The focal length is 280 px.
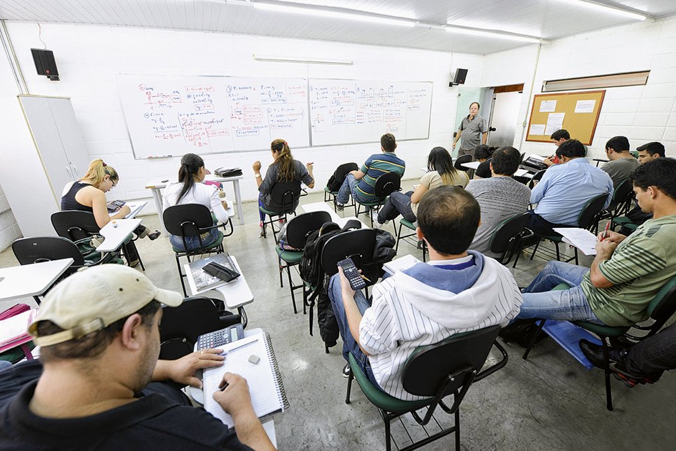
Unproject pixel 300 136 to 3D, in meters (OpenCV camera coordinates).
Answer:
(-0.71, -1.67, 5.20)

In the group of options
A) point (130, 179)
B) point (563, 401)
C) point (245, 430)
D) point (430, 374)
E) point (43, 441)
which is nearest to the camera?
point (43, 441)

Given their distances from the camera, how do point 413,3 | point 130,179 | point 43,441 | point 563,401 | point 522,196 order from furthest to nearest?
1. point 130,179
2. point 413,3
3. point 522,196
4. point 563,401
5. point 43,441

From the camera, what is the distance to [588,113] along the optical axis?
4936mm

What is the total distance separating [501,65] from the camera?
20.1 ft

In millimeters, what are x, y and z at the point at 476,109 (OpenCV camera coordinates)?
(2920, -2438, 5896)

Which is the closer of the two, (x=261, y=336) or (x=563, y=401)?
(x=261, y=336)

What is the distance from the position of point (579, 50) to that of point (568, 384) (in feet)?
19.2

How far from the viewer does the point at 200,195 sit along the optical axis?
8.17ft

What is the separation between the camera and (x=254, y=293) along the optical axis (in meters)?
2.56

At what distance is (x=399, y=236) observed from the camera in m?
3.19

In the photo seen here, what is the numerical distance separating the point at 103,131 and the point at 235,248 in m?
2.76

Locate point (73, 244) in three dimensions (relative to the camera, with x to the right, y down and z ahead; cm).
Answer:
(-181, 13, 187)

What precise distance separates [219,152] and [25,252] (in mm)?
3152

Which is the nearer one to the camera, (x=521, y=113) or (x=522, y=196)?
(x=522, y=196)

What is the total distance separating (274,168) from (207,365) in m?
2.49

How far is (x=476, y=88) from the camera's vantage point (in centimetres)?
663

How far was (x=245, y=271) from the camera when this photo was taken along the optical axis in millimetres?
2959

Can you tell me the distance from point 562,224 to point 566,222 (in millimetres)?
40

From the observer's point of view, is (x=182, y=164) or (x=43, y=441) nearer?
(x=43, y=441)

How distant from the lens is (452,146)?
6.80 m

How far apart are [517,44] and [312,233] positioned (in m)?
6.28

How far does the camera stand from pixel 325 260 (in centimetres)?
167
